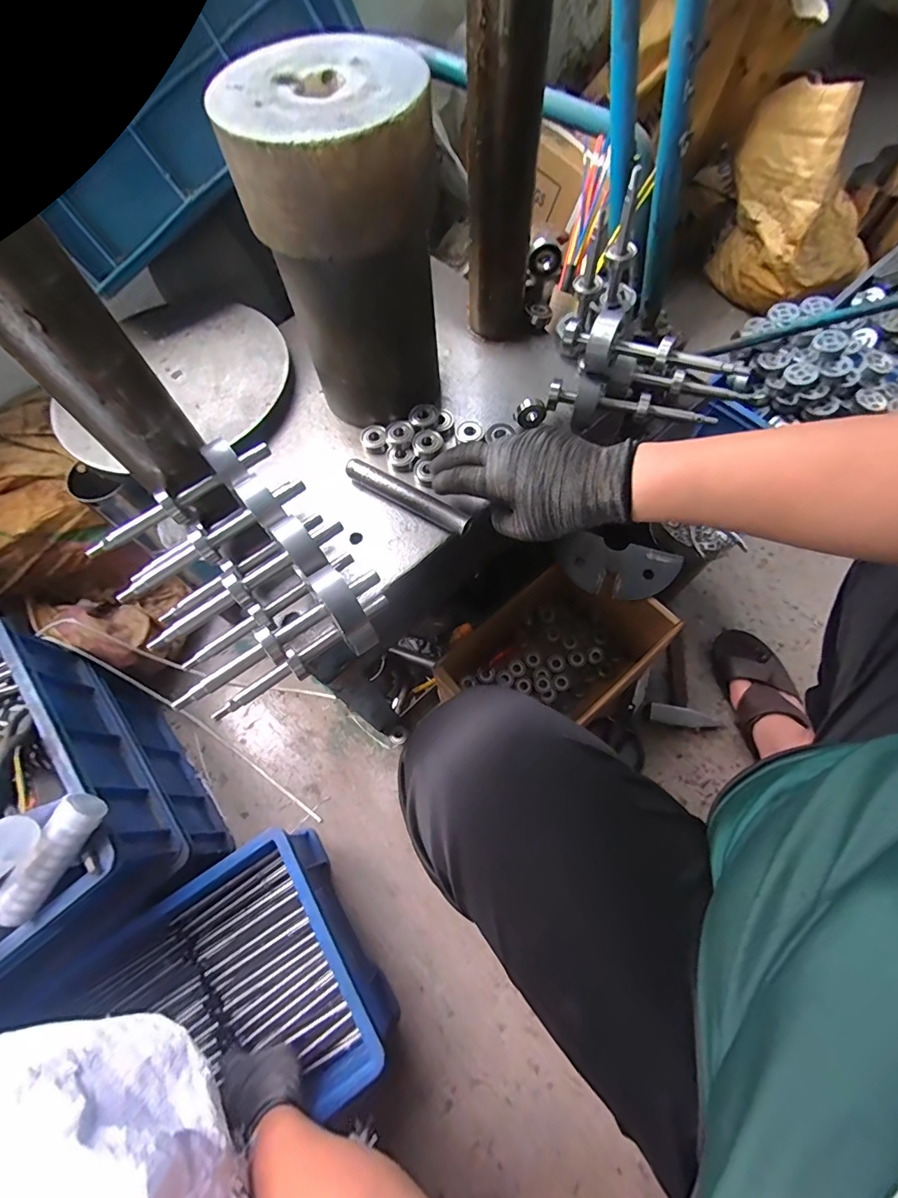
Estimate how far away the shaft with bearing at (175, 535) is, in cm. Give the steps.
Opposite edges: (118, 485), (305, 488)
Physical size: about 14.4 cm
Size in pixels = sqrt((305 - 118)^2 + (488 - 485)^2) = 187 px
Focal length: about 480 px
Depth = focal length * physical size / size in pixels = 480 * 14.4 / 187 = 37.0 cm
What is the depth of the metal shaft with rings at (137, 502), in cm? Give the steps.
Opposite edges: (68, 475), (268, 455)
Physical size: about 16.2 cm
Size in pixels = sqrt((268 - 68)^2 + (475 - 455)^2) = 201 px
Depth = focal length * physical size / size in pixels = 480 * 16.2 / 201 = 38.7 cm
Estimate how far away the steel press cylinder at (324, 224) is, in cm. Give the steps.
Opposite edges: (296, 37), (435, 404)
Physical size: about 34.3 cm
Size in pixels = sqrt((435 - 296)^2 + (404 - 37)^2) = 392 px
Depth = focal length * physical size / size in pixels = 480 * 34.3 / 392 = 42.0 cm
